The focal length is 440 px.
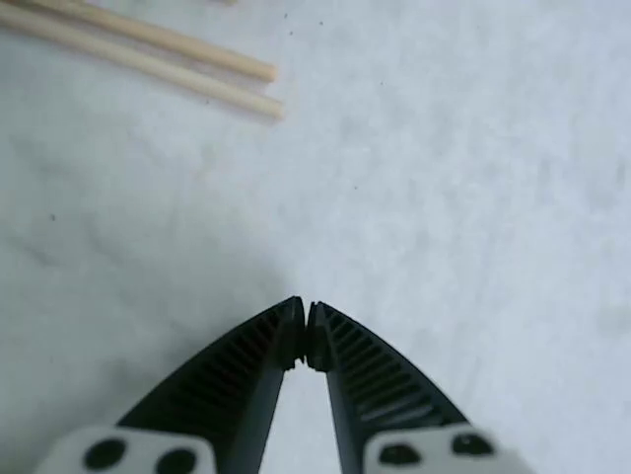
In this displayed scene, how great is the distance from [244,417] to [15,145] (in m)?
0.122

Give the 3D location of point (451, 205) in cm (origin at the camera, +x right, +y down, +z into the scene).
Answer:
(5.1, -1.3, 18.1)

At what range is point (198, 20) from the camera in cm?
16.0

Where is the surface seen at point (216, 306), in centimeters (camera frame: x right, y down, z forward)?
(-3.9, 2.5, 15.8)

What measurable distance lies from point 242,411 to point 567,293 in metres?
0.160

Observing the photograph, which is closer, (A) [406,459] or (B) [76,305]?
(A) [406,459]

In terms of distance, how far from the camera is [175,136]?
0.521 feet

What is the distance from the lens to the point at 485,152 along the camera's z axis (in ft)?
0.613

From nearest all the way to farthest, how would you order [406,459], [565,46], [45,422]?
1. [406,459]
2. [45,422]
3. [565,46]

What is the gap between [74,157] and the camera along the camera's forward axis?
0.150 metres

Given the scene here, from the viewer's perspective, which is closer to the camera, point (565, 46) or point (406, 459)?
point (406, 459)

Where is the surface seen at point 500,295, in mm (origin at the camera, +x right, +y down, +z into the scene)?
(72, 24, 183)

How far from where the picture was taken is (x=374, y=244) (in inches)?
6.79

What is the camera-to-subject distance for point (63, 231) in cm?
14.7

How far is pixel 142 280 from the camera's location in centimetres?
15.2

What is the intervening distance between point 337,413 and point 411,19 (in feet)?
0.516

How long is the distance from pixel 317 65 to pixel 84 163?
0.092 metres

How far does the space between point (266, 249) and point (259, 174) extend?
28 mm

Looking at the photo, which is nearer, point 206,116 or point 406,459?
point 406,459

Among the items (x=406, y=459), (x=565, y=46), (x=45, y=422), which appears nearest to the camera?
(x=406, y=459)

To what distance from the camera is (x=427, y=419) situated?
0.283 ft

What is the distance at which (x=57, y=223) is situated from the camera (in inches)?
5.79

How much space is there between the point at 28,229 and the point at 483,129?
0.174m
